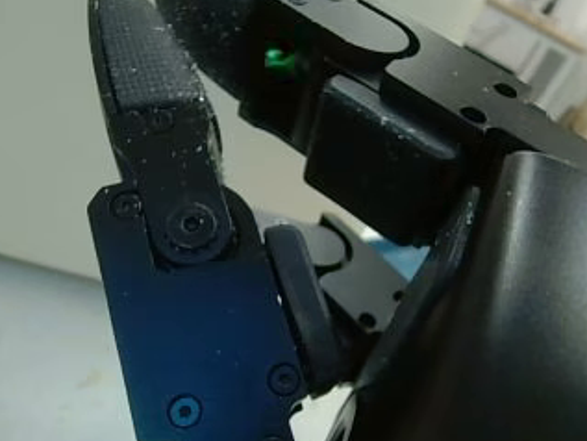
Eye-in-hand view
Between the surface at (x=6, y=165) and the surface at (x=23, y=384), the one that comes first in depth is the surface at (x=23, y=384).
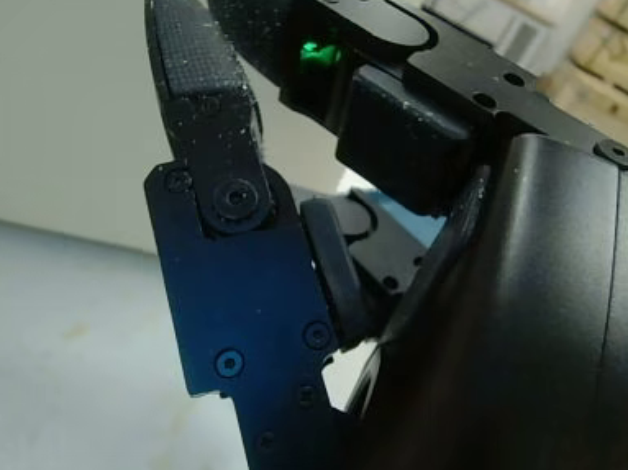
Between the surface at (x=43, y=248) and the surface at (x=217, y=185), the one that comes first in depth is the surface at (x=217, y=185).
